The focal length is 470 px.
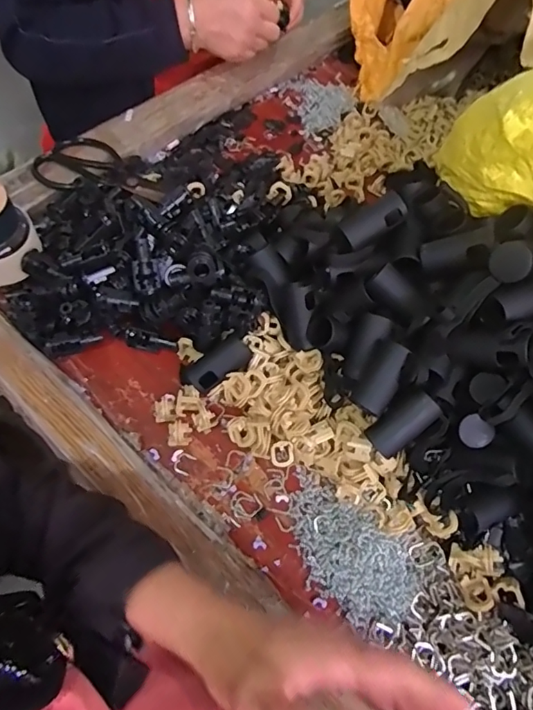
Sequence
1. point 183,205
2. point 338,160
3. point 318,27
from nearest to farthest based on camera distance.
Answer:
point 183,205 → point 338,160 → point 318,27

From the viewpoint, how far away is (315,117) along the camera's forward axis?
71.0 centimetres

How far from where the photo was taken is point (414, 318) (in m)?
0.406

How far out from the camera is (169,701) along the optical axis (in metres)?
0.350

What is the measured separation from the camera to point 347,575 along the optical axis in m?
0.390

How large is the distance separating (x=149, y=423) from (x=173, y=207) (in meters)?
0.238

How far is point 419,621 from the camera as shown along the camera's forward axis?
37.9 centimetres

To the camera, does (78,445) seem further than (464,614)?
Yes

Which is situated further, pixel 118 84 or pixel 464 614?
pixel 118 84

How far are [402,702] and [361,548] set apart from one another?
5.62 inches

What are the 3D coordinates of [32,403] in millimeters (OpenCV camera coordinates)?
(-222, 46, 448)

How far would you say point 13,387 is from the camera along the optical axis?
0.454 m

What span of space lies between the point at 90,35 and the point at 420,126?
1.518 feet

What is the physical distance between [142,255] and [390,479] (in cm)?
31.2

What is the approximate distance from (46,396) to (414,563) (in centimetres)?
36.7

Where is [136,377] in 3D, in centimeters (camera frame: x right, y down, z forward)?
(-13.2, 2.3, 48.1)

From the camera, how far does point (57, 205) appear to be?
1.764 ft

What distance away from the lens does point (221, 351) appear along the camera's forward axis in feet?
1.460

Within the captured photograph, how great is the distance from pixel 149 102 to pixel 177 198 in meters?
0.234

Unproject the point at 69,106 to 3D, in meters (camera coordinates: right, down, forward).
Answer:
(-0.297, -0.375, 0.712)

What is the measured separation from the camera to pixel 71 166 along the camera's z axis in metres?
0.592

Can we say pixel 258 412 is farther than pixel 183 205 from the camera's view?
No

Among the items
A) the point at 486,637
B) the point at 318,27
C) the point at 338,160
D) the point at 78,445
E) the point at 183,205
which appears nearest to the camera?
the point at 486,637
